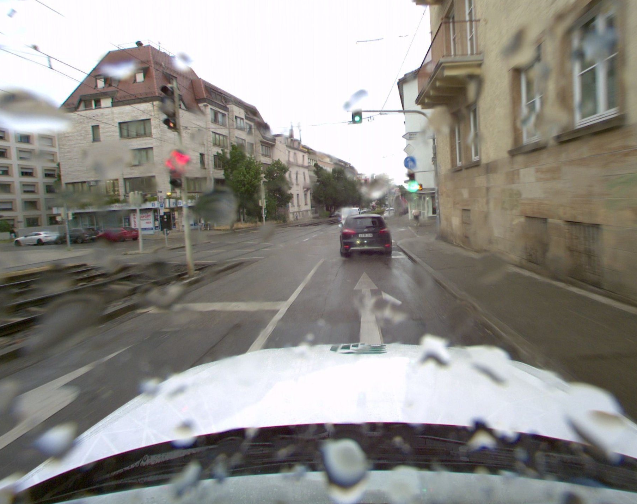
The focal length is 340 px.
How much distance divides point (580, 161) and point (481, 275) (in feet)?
9.21

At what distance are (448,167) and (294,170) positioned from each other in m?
56.1

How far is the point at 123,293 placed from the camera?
8.81 m

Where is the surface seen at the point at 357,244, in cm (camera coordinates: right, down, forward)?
(130, -26, 1092)

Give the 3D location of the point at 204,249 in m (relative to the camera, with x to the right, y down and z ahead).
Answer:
(-5.93, -0.23, 19.16)

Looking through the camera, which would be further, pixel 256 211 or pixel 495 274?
pixel 256 211

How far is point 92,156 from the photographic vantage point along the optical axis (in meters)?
41.8

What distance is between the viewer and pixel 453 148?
38.9 feet

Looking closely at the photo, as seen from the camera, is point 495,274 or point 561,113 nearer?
point 561,113

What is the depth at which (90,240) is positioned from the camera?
38.5 meters

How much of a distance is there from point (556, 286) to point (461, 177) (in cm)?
632

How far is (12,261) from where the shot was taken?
21.5m

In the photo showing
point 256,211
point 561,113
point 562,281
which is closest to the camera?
point 561,113

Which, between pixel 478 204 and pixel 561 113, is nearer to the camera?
pixel 561 113

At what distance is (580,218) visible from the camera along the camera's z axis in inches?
196

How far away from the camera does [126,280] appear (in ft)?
36.3

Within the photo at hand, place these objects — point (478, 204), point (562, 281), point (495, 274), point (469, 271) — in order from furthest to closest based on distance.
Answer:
point (478, 204) → point (469, 271) → point (495, 274) → point (562, 281)

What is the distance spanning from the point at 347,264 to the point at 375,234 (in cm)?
142

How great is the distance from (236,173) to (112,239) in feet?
50.3

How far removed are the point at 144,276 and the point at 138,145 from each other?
33966 mm

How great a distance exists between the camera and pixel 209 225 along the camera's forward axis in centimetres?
4324

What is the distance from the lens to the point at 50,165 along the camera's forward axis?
64.7 metres

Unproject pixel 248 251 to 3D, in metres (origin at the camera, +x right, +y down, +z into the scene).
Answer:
(-3.20, -0.09, 16.74)
